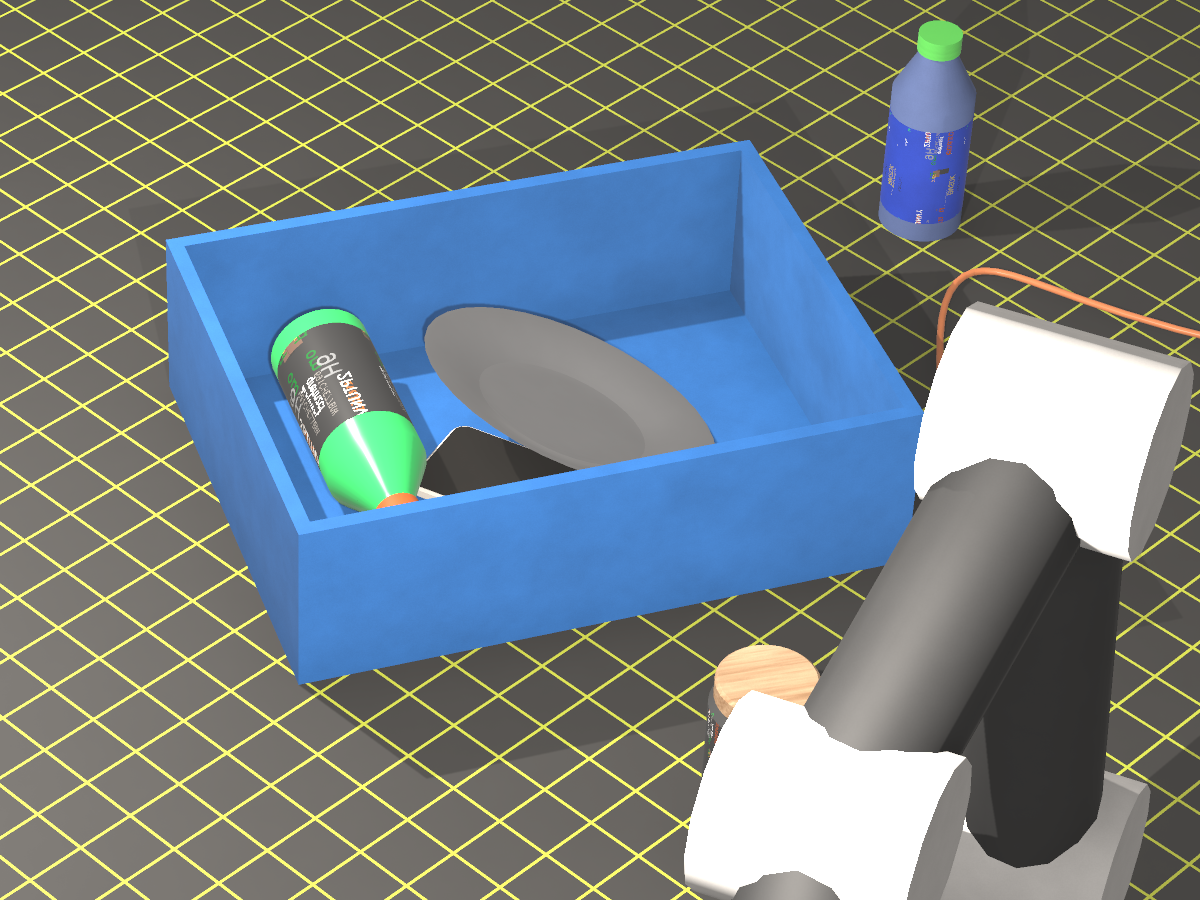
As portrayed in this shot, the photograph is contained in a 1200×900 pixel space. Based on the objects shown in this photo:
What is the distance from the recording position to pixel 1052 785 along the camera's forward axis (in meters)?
2.203

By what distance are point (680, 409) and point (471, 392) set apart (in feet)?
0.539

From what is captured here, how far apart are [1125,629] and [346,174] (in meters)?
0.677

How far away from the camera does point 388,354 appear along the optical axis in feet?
9.229

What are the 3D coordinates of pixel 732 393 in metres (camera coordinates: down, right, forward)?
(-0.037, 0.087, 2.798)

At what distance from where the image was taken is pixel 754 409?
278.6 cm

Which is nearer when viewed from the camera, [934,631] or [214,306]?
[934,631]

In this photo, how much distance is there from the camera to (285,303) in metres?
2.759

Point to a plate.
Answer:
(559, 388)

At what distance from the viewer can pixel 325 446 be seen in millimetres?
2663

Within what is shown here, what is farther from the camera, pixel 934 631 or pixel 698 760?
pixel 698 760

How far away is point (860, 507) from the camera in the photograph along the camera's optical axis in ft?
8.649

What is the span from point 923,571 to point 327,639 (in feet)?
2.149

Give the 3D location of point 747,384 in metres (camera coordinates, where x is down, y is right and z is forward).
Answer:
(-0.043, 0.098, 2.806)

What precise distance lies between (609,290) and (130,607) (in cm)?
42.9

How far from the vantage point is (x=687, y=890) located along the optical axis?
2448mm

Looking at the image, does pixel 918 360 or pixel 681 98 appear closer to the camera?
pixel 918 360

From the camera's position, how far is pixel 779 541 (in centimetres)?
263.1
